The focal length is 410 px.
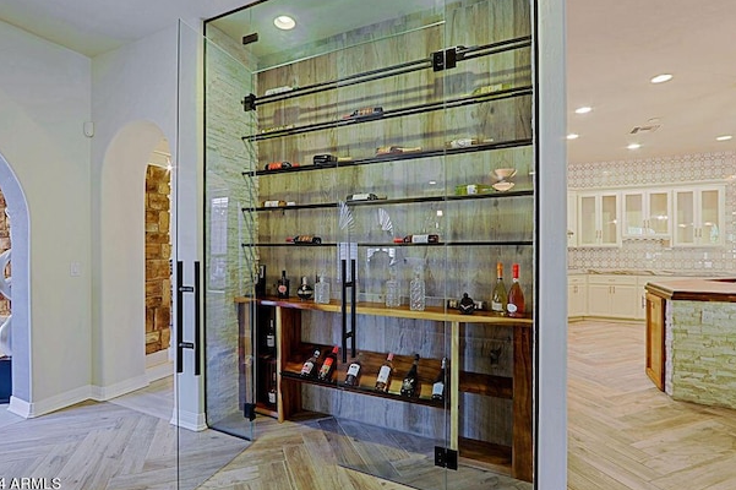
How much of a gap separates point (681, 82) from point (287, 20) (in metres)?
3.67

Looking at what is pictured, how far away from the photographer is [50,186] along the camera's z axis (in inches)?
134

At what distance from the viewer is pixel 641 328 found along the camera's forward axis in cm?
669

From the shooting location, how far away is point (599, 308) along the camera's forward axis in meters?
7.30

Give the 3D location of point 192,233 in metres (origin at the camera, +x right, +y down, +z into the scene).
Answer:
(-1.32, -0.09, 3.03)

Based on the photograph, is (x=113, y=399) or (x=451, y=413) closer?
(x=451, y=413)

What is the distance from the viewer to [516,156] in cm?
254

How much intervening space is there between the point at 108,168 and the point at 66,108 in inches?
23.1

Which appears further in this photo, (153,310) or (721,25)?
(153,310)

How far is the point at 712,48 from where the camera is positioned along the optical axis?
128 inches

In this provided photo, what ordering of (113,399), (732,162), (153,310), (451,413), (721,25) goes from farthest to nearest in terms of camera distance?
(732,162) → (153,310) → (113,399) → (721,25) → (451,413)

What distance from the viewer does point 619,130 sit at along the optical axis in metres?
5.52

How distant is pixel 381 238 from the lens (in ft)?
9.86

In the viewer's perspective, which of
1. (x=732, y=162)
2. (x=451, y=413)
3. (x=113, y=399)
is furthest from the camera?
(x=732, y=162)

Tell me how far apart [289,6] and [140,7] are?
1100 millimetres

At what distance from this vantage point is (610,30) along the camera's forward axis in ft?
9.80

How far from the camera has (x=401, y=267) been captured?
9.69 feet

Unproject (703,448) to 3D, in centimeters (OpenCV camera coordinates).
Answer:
(230, 140, 283)

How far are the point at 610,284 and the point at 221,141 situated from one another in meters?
6.95

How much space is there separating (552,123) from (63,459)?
352cm

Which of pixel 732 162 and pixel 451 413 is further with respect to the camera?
pixel 732 162

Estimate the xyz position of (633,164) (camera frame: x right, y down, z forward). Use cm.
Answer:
(476, -144, 741)

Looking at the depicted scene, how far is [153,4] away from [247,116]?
974 millimetres
